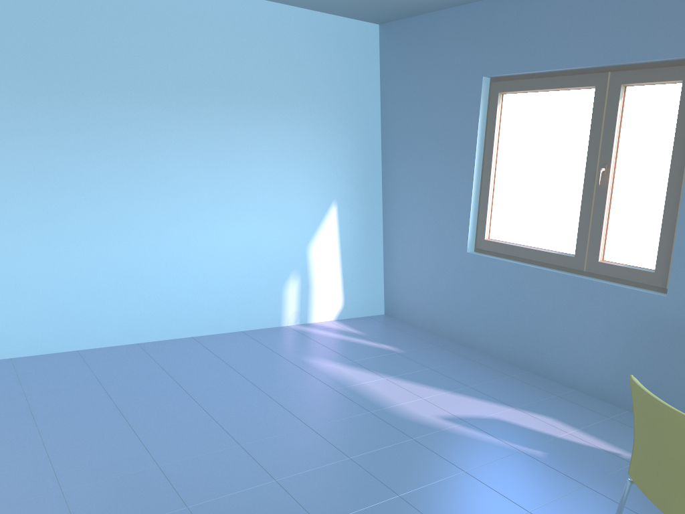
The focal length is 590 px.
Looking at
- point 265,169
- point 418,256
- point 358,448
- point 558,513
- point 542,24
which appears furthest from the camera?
point 418,256

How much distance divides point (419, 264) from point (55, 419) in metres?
2.91

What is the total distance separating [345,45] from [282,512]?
381 cm

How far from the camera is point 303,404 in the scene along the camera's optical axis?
10.8 ft

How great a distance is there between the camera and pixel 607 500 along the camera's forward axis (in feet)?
8.24

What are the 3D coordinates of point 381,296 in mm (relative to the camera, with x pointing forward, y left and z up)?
(5254, -347, -353)

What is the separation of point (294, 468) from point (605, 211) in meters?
2.36

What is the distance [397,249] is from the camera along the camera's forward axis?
509 cm

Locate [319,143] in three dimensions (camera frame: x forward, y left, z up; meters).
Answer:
(4.82, 0.19, 0.92)

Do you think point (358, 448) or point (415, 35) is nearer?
point (358, 448)

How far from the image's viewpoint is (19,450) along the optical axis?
266 centimetres

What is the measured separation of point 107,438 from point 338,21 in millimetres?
3644

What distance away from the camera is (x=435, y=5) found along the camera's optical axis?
4.37 metres

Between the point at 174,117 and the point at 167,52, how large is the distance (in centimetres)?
44

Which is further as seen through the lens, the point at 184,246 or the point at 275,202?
the point at 275,202

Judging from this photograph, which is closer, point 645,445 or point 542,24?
point 645,445

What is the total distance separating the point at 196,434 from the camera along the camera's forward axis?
290cm

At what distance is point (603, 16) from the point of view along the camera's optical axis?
3.45 metres

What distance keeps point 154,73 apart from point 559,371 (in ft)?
11.0

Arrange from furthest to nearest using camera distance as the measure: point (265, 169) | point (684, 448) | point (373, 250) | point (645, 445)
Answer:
point (373, 250) → point (265, 169) → point (645, 445) → point (684, 448)

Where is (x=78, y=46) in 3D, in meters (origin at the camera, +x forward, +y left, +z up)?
(3.77, 1.68, 1.34)

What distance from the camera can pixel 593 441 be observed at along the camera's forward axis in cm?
305

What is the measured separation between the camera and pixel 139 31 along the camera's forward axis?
13.1 ft
